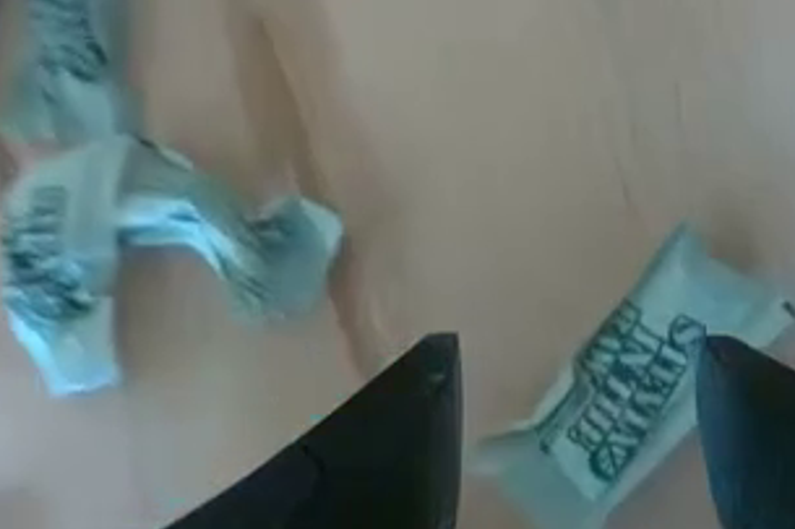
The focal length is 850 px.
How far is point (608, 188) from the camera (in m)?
0.160
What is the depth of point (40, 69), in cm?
17.7
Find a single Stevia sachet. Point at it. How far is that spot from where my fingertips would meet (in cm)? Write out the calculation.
Where the fingertips would meet: at (583, 371), depth ≈ 11.0 cm
Single Stevia sachet: at (629, 397), depth ≈ 15.2 cm
Ahead = object depth - fingertip depth = 15.2 - 11.0 = 4.2 cm
Right of the fingertips ≈ 1.2 cm
Down from the fingertips ≈ 1.2 cm
Straight-line distance = sqrt(ahead^2 + right^2 + down^2) = sqrt(4.2^2 + 1.2^2 + 1.2^2) = 4.5 cm
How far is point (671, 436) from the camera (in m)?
0.153
